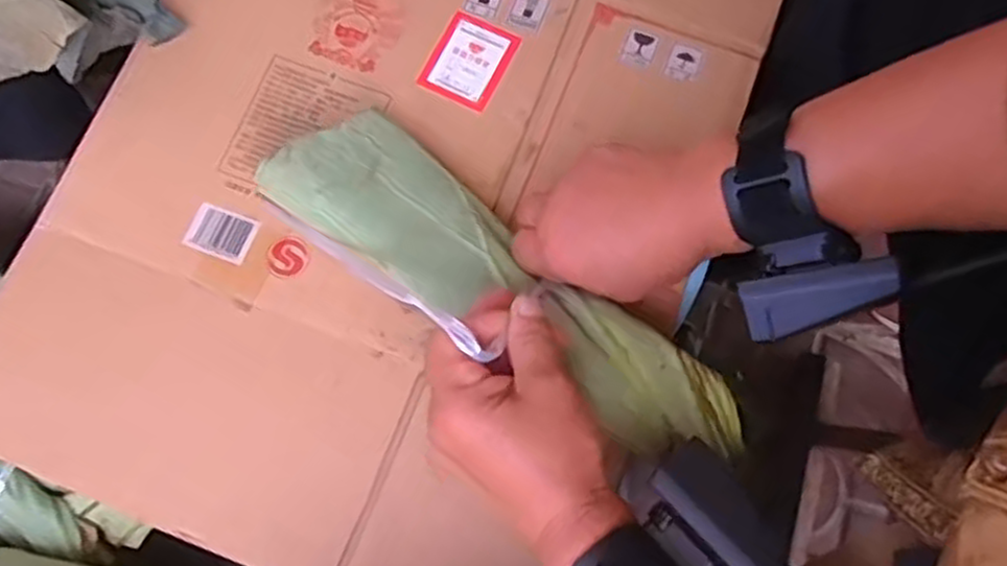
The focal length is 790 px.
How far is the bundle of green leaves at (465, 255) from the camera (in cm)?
42.7
